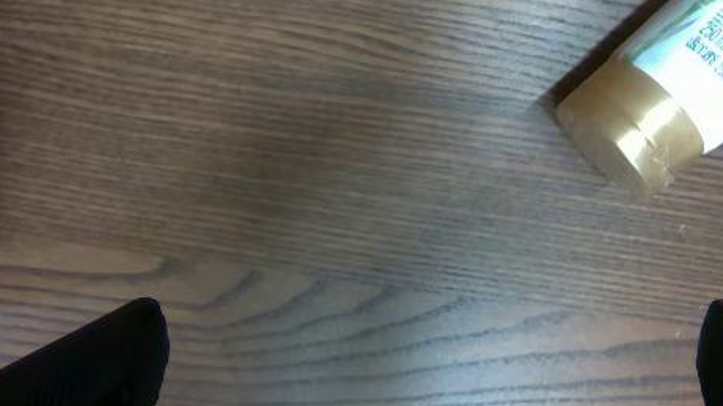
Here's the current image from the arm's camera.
Q: Reading the photo left to right like a line of English text, do you come to the cap at (627, 123) after or before the photo's centre?
A: after
Q: With the camera turning leftward, would whatever is at the centre of the current view leave the shot later or earlier than the cap at (627, 123)?
A: later
